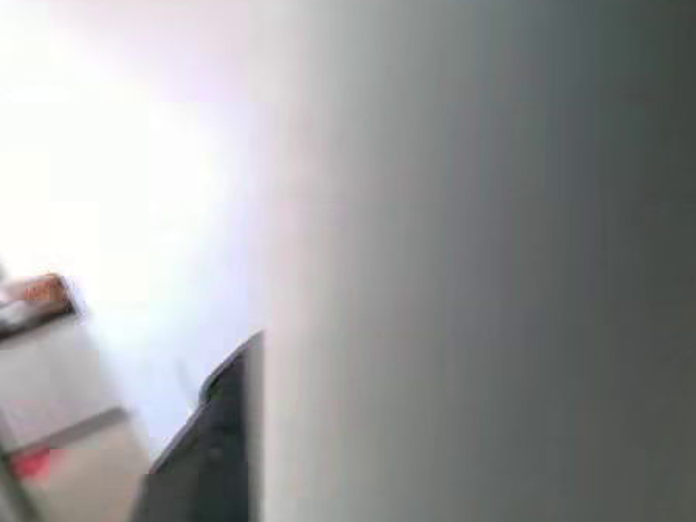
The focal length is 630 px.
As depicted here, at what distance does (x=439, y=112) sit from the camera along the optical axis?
0.144ft

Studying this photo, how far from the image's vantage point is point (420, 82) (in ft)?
0.144

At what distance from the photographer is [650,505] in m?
0.054

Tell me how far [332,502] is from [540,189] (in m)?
0.033

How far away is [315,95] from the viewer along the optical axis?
49 millimetres

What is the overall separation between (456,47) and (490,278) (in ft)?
0.054

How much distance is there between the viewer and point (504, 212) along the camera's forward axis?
0.146ft

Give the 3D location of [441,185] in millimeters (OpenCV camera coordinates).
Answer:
(7, -5, 45)

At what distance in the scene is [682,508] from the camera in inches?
2.19

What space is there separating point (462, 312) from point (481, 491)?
0.65 inches

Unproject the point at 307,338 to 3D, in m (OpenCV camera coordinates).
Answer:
(-0.004, 0.007, 0.054)

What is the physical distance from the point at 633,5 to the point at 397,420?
0.113 ft

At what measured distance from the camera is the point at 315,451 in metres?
0.056

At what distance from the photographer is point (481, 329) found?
47 millimetres

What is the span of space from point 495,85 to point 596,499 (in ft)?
0.116

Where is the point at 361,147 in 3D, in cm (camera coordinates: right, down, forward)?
(0.1, -0.8, 4.7)

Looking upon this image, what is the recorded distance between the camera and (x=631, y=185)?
43 millimetres
